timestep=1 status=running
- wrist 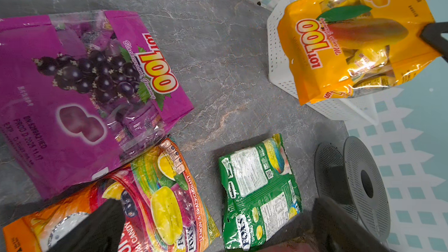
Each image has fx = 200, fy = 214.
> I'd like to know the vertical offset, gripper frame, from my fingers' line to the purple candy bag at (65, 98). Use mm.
Up 14 millimeters.
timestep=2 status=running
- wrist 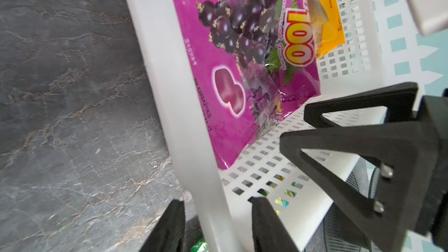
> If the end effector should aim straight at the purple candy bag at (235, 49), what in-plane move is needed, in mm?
Right 16 millimeters and up 48 millimeters.
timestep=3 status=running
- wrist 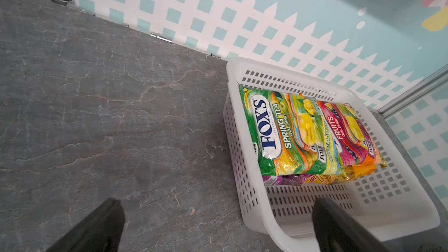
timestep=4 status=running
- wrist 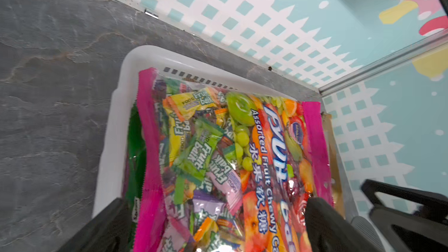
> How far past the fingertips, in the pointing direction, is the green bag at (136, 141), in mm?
90 millimeters.
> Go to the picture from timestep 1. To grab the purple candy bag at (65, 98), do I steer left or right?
Left.
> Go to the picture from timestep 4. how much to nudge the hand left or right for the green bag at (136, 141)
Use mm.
Left 75 millimeters.
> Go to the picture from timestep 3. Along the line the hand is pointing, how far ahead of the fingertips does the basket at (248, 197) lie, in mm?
114 millimeters.
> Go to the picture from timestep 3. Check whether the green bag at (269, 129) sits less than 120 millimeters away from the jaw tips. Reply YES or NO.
NO.
